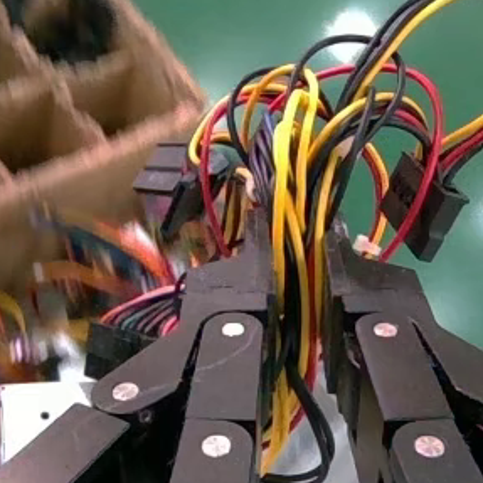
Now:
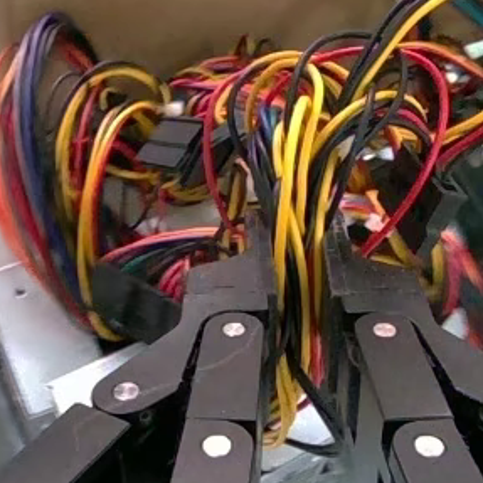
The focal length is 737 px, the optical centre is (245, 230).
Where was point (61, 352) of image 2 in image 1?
out of view
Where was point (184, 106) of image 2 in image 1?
out of view
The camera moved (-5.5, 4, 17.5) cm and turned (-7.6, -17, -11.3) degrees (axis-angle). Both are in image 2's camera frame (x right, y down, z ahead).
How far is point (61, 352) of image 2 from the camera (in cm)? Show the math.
Same point in image 1: out of view, so can't triangulate
Depth ~ 30.5 cm
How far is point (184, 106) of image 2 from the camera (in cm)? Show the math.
Same point in image 1: out of view, so can't triangulate
Depth ~ 31.4 cm
